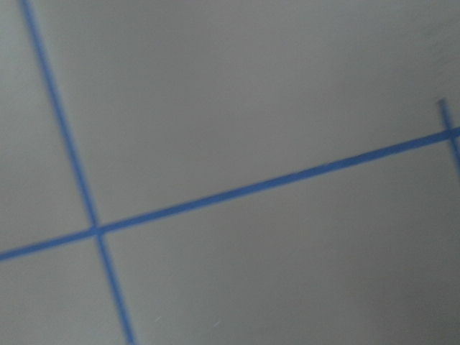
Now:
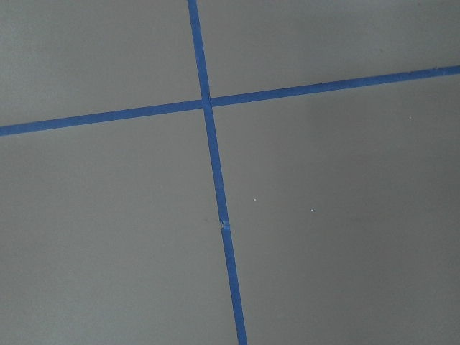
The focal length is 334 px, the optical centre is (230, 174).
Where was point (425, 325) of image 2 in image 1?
out of view
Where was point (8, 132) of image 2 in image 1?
out of view
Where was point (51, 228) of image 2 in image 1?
out of view
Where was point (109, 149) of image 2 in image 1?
out of view
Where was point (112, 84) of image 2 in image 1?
out of view
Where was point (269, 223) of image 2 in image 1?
out of view
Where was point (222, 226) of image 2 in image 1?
out of view
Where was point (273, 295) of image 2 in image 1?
out of view
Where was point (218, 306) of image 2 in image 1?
out of view
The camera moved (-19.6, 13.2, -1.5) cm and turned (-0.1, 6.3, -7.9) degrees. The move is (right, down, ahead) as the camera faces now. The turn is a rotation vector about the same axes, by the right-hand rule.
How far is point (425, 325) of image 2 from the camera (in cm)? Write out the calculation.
Same point in image 1: out of view, so can't triangulate
Depth ≈ 38.3 cm
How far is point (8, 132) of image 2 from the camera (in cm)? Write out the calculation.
Same point in image 1: out of view, so can't triangulate
Depth ≈ 36.1 cm
